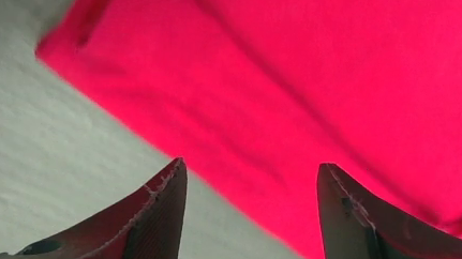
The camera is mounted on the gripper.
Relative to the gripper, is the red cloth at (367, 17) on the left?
No.

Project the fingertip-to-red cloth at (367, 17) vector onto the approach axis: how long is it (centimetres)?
About 14.4 centimetres.

